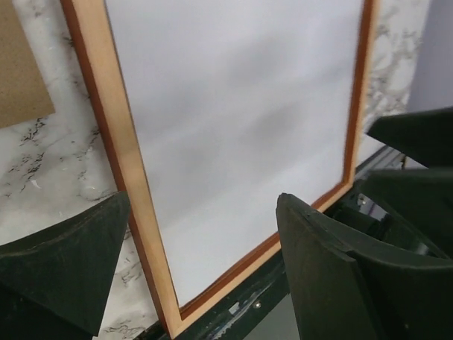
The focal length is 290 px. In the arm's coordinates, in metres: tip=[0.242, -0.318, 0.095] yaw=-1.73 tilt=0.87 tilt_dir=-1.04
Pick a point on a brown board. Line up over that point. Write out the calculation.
Brown board: pixel (11, 92)
Spot straight below the gripper: (144, 169)
Gap right in the image ≈ -0.061 m
Gap up in the image ≈ 0.054 m
Image right, in the arm's axes = (cos(yaw), sin(yaw)) = (cos(-1.73), sin(-1.73)) = (-0.159, -0.987)
Image up, in the arm's axes = (-sin(yaw), cos(yaw)) = (0.987, -0.159)
Move = gap right × image right + gap up × image up = -0.061 × (-0.159, -0.987) + 0.054 × (0.987, -0.159) = (0.063, 0.052) m
New position = tip + move = (0.242, -0.318) + (0.063, 0.052) = (0.305, -0.266) m
Length of the move = √(0.063² + 0.052²) = 0.082 m
Already lined up (within 0.02 m)? 0.082 ≥ 0.02, so no
